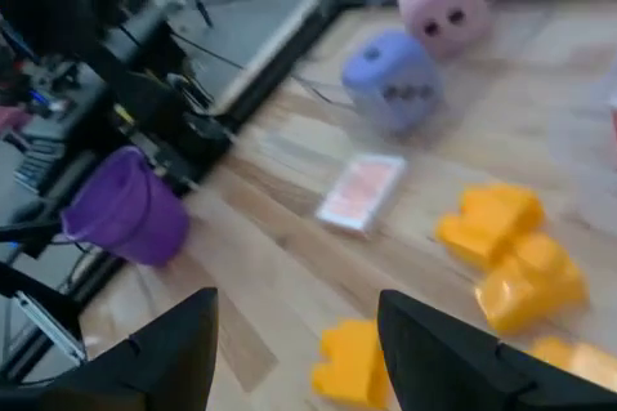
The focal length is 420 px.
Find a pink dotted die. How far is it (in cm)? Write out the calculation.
Location: (447, 23)
Edge pixels: (407, 28), (487, 28)
Apparent span = 487 - 407 = 80 px
True span: about 8.9 cm
Distance from the camera = focal length * true span / apparent span = 420 * 8.9 / 80 = 46.7 cm
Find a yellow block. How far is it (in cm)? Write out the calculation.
Location: (351, 379)
Edge pixels: (349, 402), (355, 319)
Apparent span = sqrt((355 - 349)^2 + (402 - 319)^2) = 83 px
True span: about 6.5 cm
Distance from the camera = focal length * true span / apparent span = 420 * 6.5 / 83 = 32.9 cm
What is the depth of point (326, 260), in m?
0.45
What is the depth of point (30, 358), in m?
0.73
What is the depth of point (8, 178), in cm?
444.6
